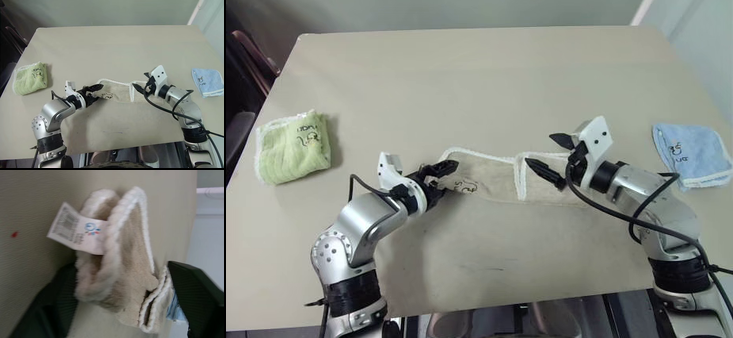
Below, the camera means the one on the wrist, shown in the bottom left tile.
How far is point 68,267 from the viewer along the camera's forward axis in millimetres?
77

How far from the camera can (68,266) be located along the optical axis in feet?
0.260

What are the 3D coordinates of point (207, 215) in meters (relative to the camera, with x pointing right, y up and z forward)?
(0.593, 0.243, 0.842)

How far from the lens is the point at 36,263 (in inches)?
2.86

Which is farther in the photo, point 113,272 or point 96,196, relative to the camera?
point 96,196

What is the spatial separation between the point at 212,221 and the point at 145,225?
2.996ft

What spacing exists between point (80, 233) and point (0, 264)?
0.041m

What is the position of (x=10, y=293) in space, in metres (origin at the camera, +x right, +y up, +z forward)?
(-0.049, -0.019, 0.066)

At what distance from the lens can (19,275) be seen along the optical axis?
0.218 ft

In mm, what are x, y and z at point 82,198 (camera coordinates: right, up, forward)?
(-19, 37, 89)

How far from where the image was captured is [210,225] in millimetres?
824

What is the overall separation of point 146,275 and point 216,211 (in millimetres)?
923

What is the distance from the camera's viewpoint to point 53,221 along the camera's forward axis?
0.241ft

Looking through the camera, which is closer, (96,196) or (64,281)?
(64,281)

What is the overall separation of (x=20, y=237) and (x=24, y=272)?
0.018 metres

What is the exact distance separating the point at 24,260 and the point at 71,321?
39 millimetres

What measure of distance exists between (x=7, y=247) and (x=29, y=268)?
1.4 centimetres

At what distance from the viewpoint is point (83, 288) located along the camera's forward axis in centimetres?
7.3

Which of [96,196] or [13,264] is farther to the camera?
[96,196]

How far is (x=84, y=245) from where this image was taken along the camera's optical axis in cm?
8.1

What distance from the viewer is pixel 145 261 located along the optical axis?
16.0 cm
